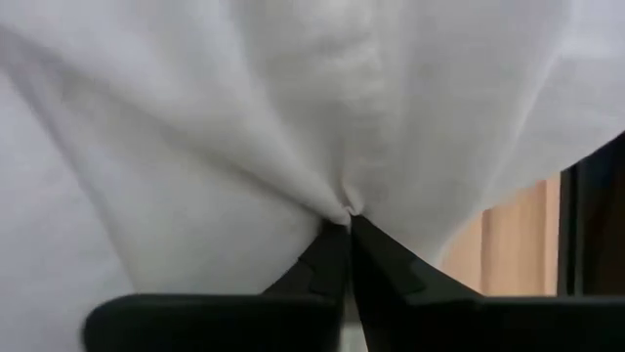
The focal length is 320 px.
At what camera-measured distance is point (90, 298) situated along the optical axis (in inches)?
3.25

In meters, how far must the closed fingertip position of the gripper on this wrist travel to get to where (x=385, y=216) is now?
0.016

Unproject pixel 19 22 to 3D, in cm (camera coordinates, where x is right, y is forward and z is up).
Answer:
(-7.0, 7.4, 3.7)

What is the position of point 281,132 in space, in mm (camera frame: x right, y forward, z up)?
(-10, 99, 15)

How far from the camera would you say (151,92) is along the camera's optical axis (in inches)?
3.32

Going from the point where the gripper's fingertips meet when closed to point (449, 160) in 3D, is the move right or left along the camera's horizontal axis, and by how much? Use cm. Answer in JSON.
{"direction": "right", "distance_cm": 4.1}

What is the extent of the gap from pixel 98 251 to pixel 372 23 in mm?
107

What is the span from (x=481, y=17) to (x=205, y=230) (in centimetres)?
12.4

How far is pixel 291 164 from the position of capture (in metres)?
0.098

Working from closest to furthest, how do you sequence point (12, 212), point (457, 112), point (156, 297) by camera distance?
point (156, 297) → point (12, 212) → point (457, 112)

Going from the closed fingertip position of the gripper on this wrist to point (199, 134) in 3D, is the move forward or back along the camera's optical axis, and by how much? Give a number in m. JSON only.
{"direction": "back", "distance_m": 0.021}

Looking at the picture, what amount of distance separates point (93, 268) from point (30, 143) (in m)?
0.035

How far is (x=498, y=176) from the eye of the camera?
0.132 meters

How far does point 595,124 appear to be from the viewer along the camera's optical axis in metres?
0.143

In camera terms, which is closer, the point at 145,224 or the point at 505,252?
the point at 145,224

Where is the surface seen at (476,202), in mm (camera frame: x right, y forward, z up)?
(64, 125, -9)

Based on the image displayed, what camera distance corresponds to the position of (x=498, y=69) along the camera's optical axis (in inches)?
4.85

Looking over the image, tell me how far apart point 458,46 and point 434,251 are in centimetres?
7.8

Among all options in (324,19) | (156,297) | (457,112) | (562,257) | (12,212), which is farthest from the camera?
(562,257)

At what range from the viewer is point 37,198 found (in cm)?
7.8

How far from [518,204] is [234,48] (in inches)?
5.23

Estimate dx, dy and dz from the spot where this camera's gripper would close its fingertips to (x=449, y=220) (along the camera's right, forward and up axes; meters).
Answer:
(0.042, 0.012, 0.003)

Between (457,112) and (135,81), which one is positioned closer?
(135,81)

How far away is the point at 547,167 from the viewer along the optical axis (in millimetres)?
141

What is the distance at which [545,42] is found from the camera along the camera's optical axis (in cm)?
12.7

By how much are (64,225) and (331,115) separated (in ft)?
0.264
